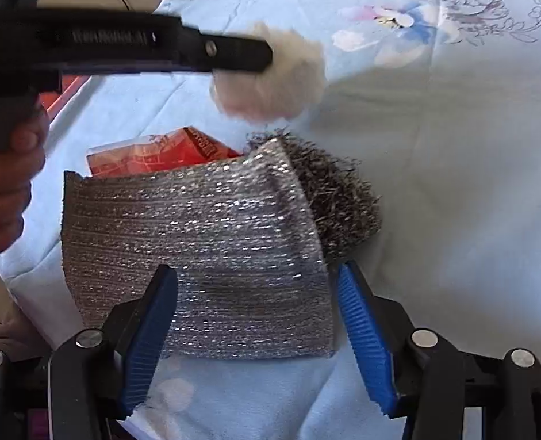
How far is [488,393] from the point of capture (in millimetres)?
66

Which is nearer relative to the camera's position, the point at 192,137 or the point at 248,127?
the point at 192,137

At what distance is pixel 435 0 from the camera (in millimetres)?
231

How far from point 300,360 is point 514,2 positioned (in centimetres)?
30.7

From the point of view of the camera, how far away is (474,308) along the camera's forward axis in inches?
4.99

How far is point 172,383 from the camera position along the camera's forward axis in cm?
14.8

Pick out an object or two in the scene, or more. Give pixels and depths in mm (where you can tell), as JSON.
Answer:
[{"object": "silver scouring cloth", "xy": [198, 243], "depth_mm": 128}, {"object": "wrapper", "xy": [164, 155]}, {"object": "steel wool ball", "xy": [342, 185]}]

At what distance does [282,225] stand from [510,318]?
103 mm

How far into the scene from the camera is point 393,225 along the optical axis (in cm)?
15.9

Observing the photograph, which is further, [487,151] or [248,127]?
[248,127]

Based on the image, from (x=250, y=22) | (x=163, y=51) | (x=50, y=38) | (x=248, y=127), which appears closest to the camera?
(x=50, y=38)

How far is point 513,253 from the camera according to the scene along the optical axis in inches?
5.10

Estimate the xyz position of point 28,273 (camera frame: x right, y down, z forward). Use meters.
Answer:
(-0.178, 0.045, 0.217)

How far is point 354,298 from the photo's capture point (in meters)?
0.105

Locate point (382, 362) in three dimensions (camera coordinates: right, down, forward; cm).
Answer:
(2.7, 3.4, 7.7)

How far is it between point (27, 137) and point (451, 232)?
0.629 ft

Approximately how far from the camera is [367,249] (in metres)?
0.158

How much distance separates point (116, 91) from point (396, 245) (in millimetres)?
303
